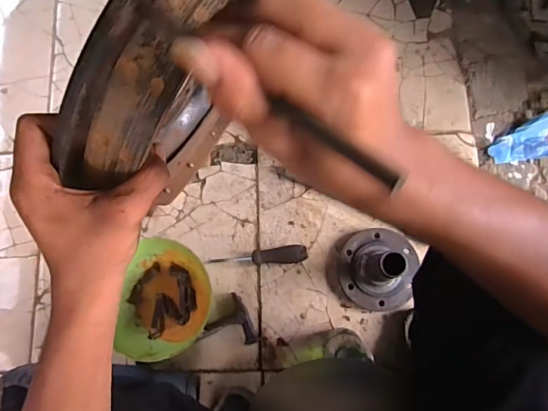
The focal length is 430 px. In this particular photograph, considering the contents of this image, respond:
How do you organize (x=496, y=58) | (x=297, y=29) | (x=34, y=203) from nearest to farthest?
(x=297, y=29), (x=34, y=203), (x=496, y=58)

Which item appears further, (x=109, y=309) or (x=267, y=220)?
(x=267, y=220)

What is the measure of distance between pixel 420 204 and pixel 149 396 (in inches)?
11.56

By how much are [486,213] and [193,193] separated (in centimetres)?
60.2

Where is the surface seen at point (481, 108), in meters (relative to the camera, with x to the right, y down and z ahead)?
(0.375, -0.175, 0.783)

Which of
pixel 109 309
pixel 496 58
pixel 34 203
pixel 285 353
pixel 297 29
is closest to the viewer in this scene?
pixel 297 29

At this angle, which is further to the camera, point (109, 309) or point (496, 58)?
point (496, 58)

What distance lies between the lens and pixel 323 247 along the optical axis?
29.21 inches

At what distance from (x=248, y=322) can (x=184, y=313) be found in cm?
11.0

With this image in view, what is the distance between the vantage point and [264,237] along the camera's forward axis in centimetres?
75.8

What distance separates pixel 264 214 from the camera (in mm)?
766

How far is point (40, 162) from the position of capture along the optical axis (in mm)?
266

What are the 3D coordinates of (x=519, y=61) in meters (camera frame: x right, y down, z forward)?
(0.440, -0.258, 0.777)

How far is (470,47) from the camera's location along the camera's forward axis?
2.682ft

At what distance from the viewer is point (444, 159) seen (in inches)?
9.64

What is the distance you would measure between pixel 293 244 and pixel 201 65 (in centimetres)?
60.1

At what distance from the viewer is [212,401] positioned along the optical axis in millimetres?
694

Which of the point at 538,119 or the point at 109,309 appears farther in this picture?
the point at 538,119

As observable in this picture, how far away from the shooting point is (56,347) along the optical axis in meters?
0.280

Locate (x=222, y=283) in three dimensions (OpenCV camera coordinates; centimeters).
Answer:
(-8.9, 13.5, 74.6)

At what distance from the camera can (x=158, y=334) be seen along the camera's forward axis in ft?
2.379

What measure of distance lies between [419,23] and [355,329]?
23.06 inches

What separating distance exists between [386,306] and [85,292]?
538mm
